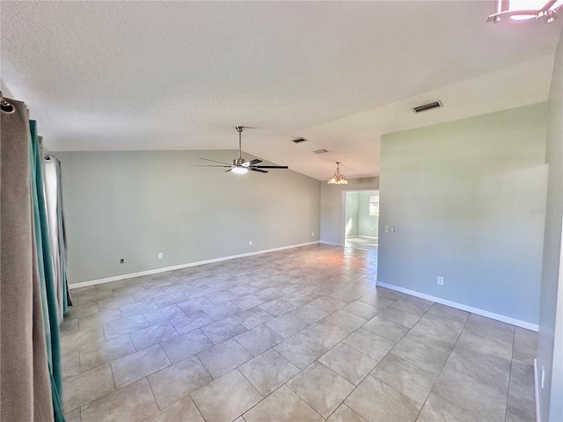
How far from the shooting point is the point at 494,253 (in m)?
3.25

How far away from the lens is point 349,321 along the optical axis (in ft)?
10.5

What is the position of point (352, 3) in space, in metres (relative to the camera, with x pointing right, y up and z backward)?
(0.42, 1.22, -1.35)

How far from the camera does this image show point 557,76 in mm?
1804

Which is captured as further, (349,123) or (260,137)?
(260,137)

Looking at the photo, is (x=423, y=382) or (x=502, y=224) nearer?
(x=423, y=382)

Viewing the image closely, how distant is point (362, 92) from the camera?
2.67 meters

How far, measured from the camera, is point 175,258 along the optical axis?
557 centimetres

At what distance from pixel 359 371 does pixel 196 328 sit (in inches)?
81.2

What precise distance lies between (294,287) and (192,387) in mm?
2615

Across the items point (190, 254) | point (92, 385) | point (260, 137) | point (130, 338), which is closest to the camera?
point (92, 385)

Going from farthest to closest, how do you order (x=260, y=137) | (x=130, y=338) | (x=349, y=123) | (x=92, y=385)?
1. (x=260, y=137)
2. (x=349, y=123)
3. (x=130, y=338)
4. (x=92, y=385)

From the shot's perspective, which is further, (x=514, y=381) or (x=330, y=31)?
(x=514, y=381)

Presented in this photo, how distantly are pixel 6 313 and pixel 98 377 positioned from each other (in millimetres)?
1651

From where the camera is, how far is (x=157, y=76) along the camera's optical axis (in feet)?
6.50

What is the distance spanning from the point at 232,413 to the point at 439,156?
4283 millimetres

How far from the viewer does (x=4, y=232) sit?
3.64 feet

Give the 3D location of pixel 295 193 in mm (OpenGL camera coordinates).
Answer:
(488, 614, -8211)

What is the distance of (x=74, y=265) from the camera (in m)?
4.42

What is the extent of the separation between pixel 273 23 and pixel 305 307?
3.52 metres

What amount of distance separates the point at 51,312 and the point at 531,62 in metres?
4.58

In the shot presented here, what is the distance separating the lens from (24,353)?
113 cm

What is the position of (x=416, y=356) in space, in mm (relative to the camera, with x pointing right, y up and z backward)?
(1463, -1577, -2484)
